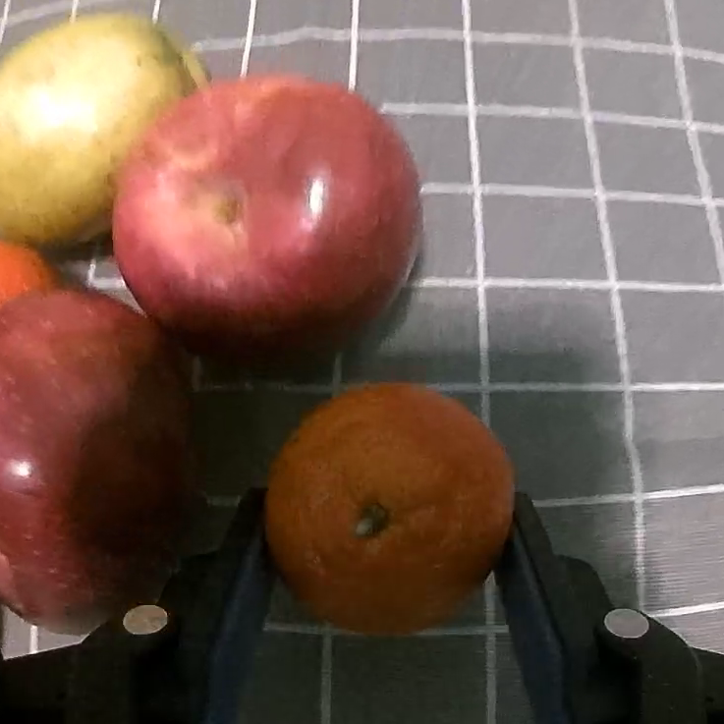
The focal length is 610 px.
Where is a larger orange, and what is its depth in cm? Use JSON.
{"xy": [391, 494], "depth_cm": 8.8}
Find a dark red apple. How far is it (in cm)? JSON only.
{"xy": [265, 228], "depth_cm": 11.9}
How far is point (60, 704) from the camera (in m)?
0.06
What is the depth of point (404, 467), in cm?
9.0
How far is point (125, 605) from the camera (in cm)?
10.6
